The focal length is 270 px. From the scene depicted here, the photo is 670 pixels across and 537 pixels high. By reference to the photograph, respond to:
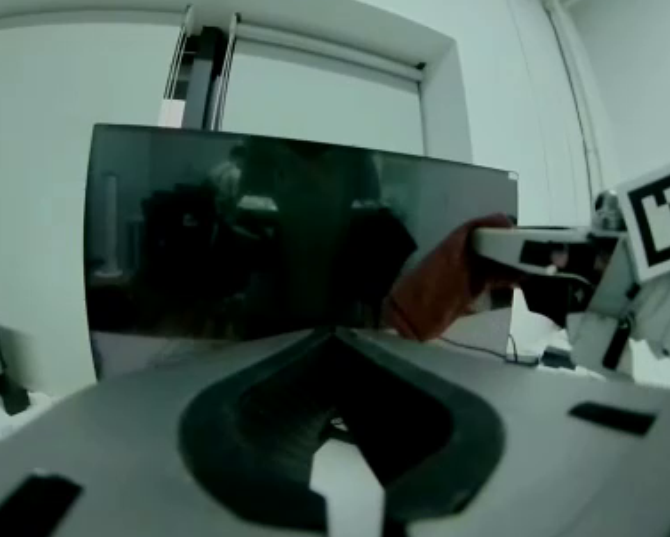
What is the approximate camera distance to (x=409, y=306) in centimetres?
25.6

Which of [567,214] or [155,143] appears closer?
[155,143]

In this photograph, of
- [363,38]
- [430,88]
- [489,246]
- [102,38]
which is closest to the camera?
[489,246]

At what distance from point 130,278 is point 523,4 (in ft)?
6.747

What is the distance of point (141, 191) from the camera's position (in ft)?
0.773

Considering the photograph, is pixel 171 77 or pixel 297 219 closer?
pixel 297 219

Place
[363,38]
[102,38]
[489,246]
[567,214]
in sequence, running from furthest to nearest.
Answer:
1. [567,214]
2. [363,38]
3. [102,38]
4. [489,246]

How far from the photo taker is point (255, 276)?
0.952 ft

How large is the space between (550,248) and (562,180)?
4.056ft

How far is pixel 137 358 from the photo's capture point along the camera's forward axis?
0.874 feet

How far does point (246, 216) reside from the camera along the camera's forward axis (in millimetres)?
275

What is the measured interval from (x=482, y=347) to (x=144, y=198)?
20.77 inches

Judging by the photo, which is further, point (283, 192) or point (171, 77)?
point (171, 77)

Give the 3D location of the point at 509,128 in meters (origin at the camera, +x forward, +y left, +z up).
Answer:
(0.778, -0.641, 0.470)

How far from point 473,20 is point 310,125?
821mm

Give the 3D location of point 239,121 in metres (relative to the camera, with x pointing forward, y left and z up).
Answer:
(0.643, 0.272, 0.397)

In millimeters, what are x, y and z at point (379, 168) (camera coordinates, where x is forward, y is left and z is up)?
(313, -56, 123)

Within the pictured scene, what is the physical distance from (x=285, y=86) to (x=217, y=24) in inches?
12.41

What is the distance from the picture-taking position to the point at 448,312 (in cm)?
25.0

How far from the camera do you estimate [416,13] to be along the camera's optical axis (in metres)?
0.582

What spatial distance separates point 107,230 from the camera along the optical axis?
0.762ft

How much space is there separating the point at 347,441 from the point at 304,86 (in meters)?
0.892

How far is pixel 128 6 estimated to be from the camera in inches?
16.25
